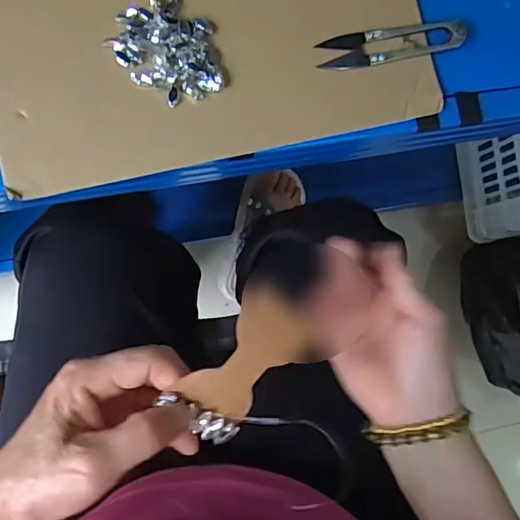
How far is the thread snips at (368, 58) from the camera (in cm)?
33.8
